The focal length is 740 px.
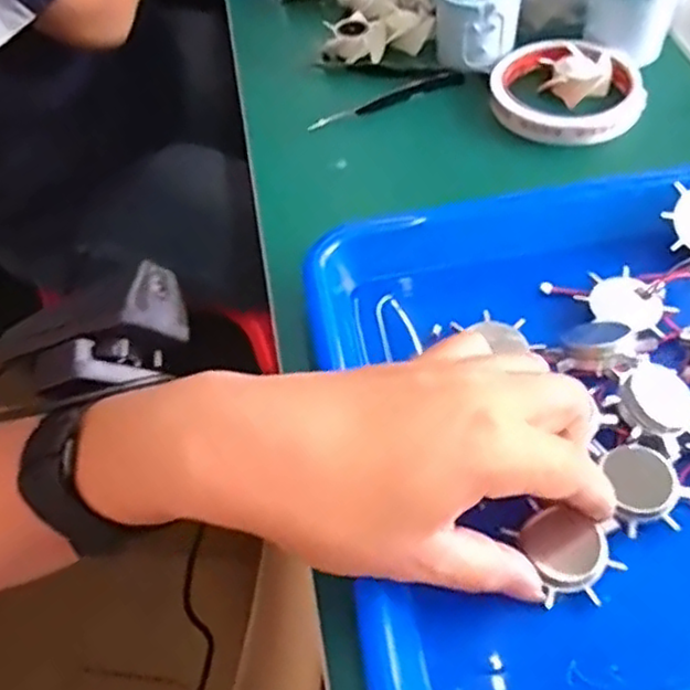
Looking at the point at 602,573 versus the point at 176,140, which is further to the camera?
the point at 176,140

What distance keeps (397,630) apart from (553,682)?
0.058 meters

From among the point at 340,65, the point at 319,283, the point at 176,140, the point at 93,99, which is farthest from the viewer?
the point at 176,140

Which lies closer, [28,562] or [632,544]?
[632,544]

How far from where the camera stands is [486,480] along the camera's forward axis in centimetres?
23.0

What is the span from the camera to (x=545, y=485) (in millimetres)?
245

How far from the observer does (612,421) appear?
0.313 metres

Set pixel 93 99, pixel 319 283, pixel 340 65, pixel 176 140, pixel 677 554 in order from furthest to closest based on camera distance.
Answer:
pixel 176 140, pixel 93 99, pixel 340 65, pixel 319 283, pixel 677 554

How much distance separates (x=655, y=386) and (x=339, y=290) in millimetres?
158

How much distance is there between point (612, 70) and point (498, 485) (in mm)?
342

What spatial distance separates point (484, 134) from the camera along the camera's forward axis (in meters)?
0.496

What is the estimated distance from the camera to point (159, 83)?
71.7 cm

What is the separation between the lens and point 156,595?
1007 mm

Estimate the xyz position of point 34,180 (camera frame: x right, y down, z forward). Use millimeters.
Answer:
(-282, -149, 681)

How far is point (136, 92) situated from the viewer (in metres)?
0.697

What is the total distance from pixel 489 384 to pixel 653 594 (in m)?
0.107

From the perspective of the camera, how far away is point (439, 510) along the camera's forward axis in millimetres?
231

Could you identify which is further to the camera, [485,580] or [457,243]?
[457,243]

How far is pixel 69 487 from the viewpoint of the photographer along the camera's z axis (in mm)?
253

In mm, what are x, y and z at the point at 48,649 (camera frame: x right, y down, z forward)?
(-396, 406, 993)

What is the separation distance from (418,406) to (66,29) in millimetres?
493

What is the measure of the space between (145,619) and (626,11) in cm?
90.0

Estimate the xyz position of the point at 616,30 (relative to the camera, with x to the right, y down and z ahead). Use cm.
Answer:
(17.4, -20.1, 47.5)
